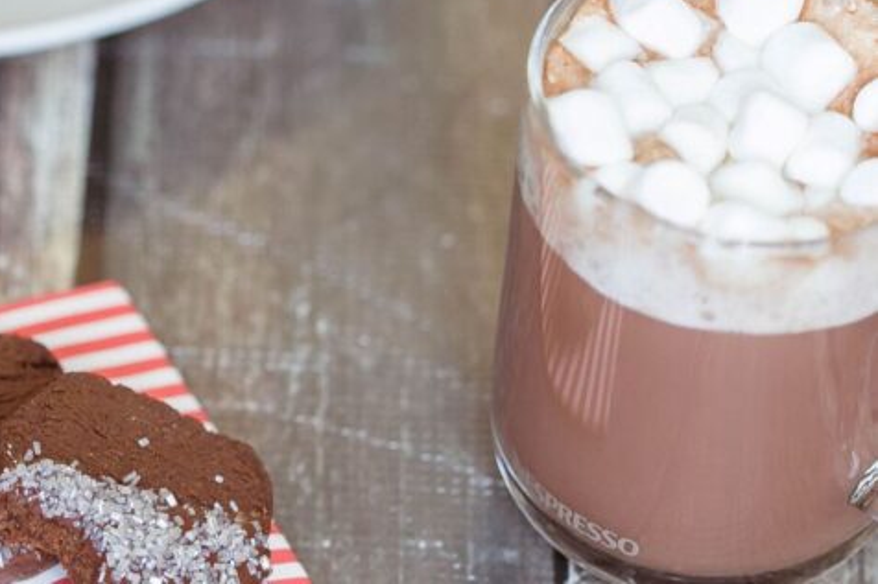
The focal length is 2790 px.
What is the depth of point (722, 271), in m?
0.423
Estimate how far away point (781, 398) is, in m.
0.444
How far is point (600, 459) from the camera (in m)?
0.467
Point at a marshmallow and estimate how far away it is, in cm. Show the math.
Location: (808, 65)
Edge pixels: (771, 35), (840, 91)
Span in pixels = sqrt((840 - 771)^2 + (91 - 35)^2) = 89 px
Actual span: about 1.4 cm
Depth = focal length * actual span / span in pixels = 2790 * 1.4 / 89 = 43.9 cm
